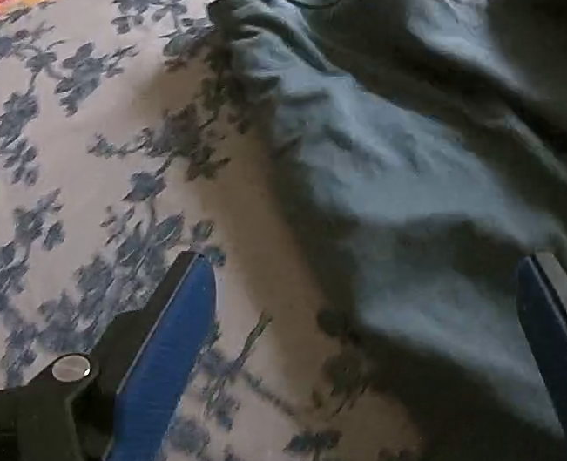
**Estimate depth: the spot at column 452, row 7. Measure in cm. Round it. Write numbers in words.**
twenty-two centimetres

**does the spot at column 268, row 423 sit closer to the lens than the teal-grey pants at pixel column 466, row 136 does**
yes

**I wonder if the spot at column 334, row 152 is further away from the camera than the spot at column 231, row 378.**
yes

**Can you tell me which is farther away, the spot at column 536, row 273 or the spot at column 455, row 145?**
the spot at column 455, row 145

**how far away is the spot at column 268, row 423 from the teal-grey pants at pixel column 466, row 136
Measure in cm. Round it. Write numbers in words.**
thirteen centimetres

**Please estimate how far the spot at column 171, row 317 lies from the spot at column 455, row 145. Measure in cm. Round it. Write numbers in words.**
thirteen centimetres

